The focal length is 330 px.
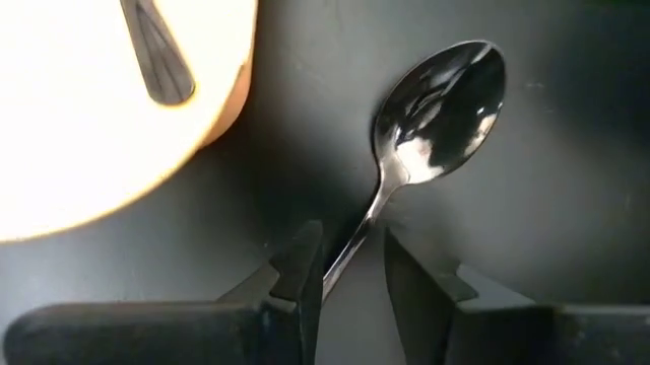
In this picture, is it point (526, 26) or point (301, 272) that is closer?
point (301, 272)

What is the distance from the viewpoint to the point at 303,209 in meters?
0.13

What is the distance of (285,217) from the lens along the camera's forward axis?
13.2 cm

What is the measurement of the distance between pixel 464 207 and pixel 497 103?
0.04 metres

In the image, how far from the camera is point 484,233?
13.5 centimetres

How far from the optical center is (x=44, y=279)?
0.13 meters

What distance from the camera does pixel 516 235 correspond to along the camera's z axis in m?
0.14

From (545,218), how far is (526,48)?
69mm

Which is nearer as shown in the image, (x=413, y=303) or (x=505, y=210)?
(x=413, y=303)

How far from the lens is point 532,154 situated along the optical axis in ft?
0.43

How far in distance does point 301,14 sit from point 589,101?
120mm

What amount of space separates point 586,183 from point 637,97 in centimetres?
3.9

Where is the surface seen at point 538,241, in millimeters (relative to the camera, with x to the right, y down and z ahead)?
(90, 25, 136)

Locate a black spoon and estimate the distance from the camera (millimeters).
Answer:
(438, 106), 123 millimeters

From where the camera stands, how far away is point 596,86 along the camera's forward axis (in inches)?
5.15

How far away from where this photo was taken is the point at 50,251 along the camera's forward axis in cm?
13.0

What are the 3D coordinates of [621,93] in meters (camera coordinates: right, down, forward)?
(0.120, -0.036, 0.131)

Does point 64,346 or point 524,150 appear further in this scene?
point 524,150
